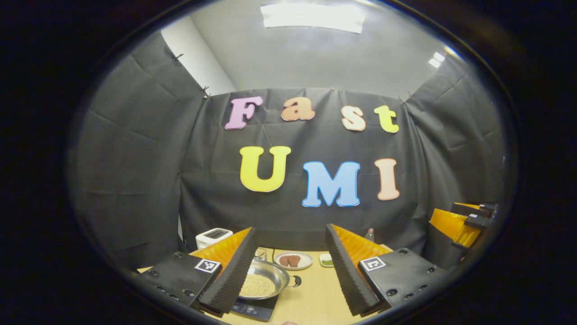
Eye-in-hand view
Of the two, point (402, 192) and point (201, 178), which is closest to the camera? Point (402, 192) is in front.
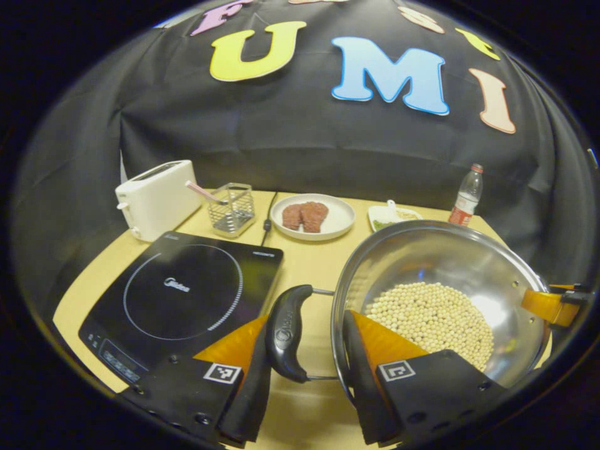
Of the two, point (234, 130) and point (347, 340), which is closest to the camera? Point (347, 340) is in front.
